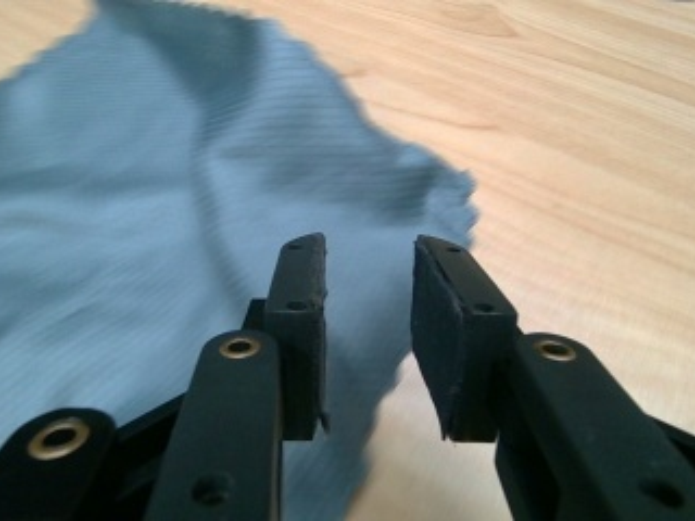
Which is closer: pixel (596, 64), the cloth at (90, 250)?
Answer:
The cloth at (90, 250).
